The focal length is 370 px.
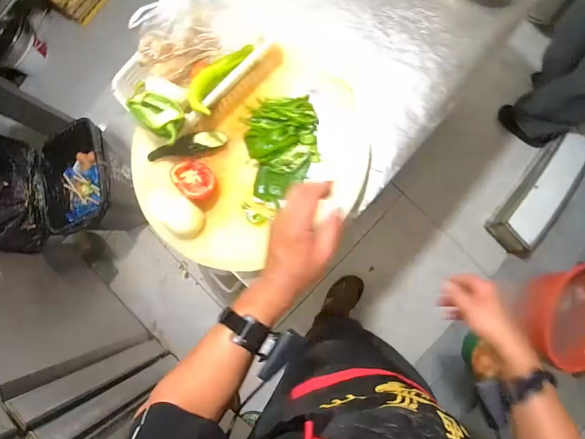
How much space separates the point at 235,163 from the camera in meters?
0.61

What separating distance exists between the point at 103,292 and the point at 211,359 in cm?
107.1

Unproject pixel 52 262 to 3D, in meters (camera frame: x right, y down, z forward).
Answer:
(-0.842, 0.146, 1.110)

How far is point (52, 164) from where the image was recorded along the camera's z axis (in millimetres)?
1215

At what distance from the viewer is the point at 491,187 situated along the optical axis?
4.712 feet

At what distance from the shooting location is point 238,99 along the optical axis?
0.63 metres

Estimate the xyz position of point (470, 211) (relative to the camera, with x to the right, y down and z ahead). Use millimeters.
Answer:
(740, -37, 1435)

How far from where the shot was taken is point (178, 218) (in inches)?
23.81

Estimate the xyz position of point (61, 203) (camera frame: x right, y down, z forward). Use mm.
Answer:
(-855, -63, 1189)

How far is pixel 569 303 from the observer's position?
982 millimetres

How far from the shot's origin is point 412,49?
2.081 feet

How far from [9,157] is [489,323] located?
55.84 inches

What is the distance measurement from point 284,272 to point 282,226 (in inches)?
2.14

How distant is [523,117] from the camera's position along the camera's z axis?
129.7cm

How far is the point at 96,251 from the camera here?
1444mm
